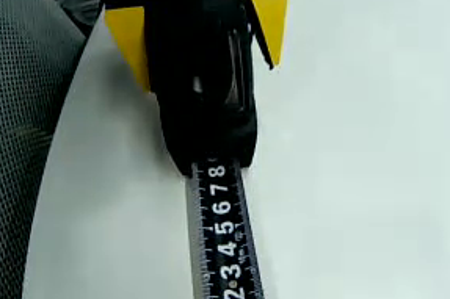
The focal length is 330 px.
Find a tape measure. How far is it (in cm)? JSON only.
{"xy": [226, 249], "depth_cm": 13.5}
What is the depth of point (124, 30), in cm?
15.1
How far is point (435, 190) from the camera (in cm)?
15.5
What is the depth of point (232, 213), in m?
0.145
